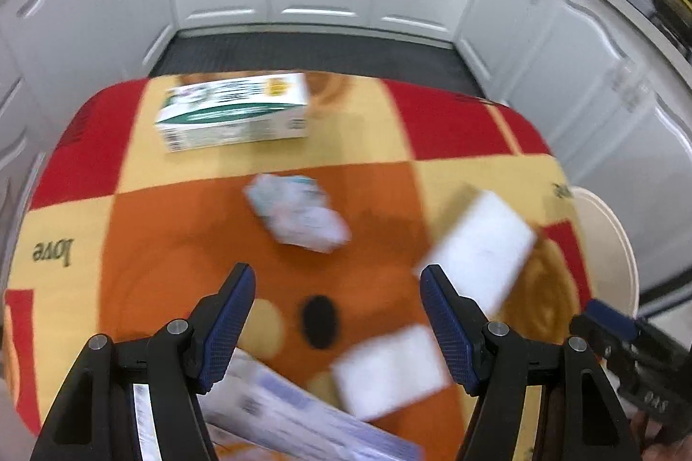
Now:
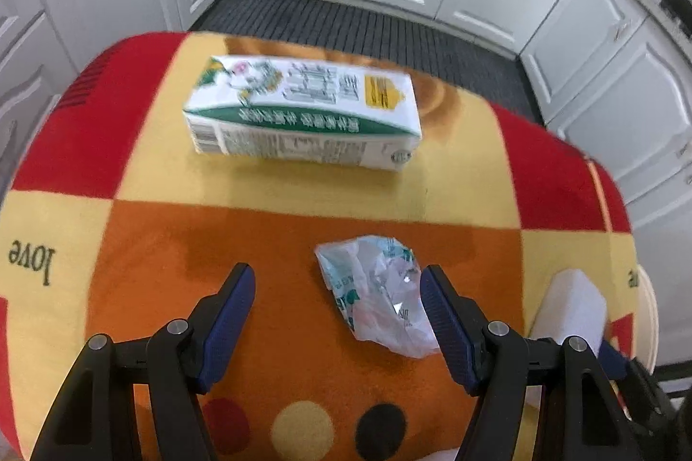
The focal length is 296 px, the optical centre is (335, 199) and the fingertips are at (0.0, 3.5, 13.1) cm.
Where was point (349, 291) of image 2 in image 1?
[271, 211]
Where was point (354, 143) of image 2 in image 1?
[264, 121]
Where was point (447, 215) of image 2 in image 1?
[344, 159]
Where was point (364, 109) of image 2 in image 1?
[267, 98]
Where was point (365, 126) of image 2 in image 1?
[267, 108]
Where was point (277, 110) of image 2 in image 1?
[211, 111]
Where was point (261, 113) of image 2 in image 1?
[202, 114]
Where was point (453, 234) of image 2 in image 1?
[351, 170]
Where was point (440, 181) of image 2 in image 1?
[337, 137]
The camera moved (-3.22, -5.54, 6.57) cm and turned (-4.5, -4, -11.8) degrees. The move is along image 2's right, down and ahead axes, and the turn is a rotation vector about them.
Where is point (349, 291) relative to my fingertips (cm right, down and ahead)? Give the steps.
Same point in image 1: (271, 211)
Lens distortion: small
Corrected for the turn = (271, 211) rotated by (4.5, 4, 11.8) degrees = (293, 177)
Shift in y = 177 - 291 = -114 px
Pixels from centre = 177 - 199 = -22 px
Depth = (focal length × move down - pixels from centre × move ahead) / shift = (296 × (-5.54) - (-22) × 6.57) / (-114) = (-1639.84 - (-144.54)) / (-114) = -1495.3 / (-114) = 13.1 cm
Right of the camera = (x - centre x) × depth / focal length = (349 - 335) × 13.1 / 296 = 0.6 cm
Down from the camera = (y - centre y) × depth / focal length = (291 - 199) × 13.1 / 296 = 4.1 cm
From the fingertips = (right, down, depth) - fingertips = (0.6, 4.1, 13.1) - (0.0, 3.5, 13.1) = (0.6, 0.6, 0.0) cm
Between the fingers? yes
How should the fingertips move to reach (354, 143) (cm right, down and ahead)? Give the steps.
Same point in image 1: (264, 121)
Lens distortion: too large to triangulate
Depth by eye ≈ 13.8 cm
Right of the camera = (x - centre x) × depth / focal length = (354 - 335) × 13.8 / 296 = 0.9 cm
Down from the camera = (y - centre y) × depth / focal length = (143 - 199) × 13.8 / 296 = -2.6 cm
From the fingertips = (right, down, depth) - fingertips = (0.9, -2.6, 13.8) - (0.0, 3.5, 13.1) = (0.9, -6.1, 0.7) cm
Between the fingers? no
